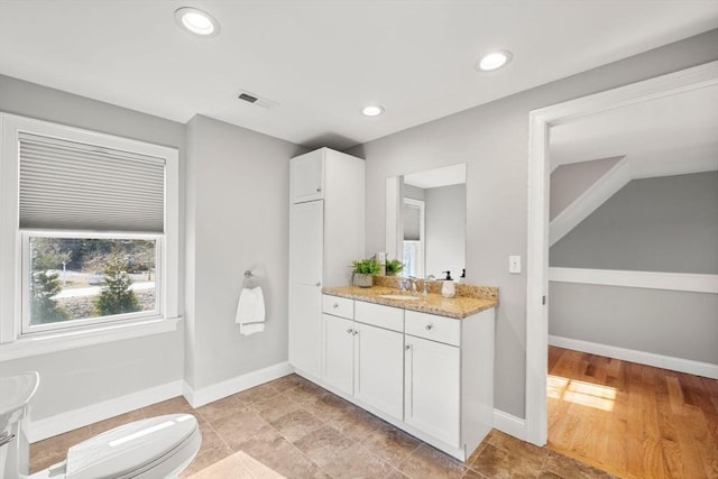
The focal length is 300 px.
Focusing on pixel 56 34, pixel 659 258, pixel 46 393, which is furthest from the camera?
pixel 659 258

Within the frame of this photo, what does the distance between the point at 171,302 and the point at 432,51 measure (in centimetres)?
264

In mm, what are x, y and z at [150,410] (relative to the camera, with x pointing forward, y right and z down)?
(2334, -1602, 1313)

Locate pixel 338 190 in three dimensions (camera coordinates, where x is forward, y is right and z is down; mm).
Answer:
(2785, -191, -453)

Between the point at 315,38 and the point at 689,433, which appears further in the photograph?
the point at 689,433

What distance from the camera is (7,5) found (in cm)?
132

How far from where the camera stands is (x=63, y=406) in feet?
6.74

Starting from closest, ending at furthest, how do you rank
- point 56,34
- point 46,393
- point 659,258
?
1. point 56,34
2. point 46,393
3. point 659,258

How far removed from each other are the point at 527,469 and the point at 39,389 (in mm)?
3078

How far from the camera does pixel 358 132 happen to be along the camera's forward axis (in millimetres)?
2799

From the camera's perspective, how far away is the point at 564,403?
8.04 ft

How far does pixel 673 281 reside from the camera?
126 inches

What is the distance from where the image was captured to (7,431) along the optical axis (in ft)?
3.45

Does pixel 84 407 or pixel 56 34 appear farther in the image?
pixel 84 407

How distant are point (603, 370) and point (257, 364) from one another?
3447 millimetres

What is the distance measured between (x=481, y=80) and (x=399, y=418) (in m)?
2.25

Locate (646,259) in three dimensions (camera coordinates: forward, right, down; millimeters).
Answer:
(3439, 3264, 229)

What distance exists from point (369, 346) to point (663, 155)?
11.2ft

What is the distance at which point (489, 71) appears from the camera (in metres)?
1.80

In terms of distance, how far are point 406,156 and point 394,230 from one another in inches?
26.3

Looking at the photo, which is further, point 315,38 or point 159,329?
point 159,329

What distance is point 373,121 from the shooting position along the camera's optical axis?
2.55m

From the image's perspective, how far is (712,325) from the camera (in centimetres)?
300
